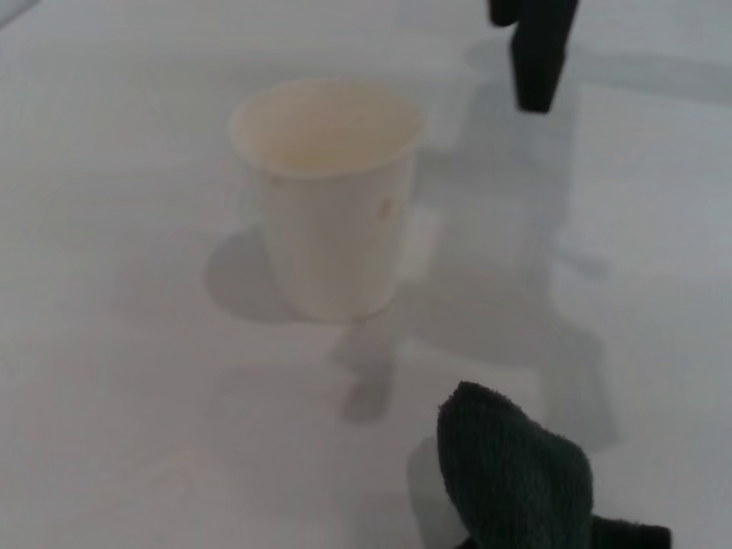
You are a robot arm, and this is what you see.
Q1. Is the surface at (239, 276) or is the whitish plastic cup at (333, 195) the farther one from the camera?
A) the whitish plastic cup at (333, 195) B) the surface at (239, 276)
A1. B) the surface at (239, 276)

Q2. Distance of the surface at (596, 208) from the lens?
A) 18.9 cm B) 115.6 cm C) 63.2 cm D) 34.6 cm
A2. D) 34.6 cm

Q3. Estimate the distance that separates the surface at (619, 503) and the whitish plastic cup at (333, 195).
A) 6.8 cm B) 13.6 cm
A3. B) 13.6 cm

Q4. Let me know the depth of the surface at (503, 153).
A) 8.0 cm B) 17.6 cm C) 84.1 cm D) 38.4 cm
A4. D) 38.4 cm

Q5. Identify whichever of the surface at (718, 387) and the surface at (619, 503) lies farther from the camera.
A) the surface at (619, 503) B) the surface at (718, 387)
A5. B) the surface at (718, 387)

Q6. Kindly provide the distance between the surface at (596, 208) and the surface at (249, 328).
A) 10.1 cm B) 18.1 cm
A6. B) 18.1 cm

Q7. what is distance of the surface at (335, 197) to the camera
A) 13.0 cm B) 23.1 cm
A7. B) 23.1 cm

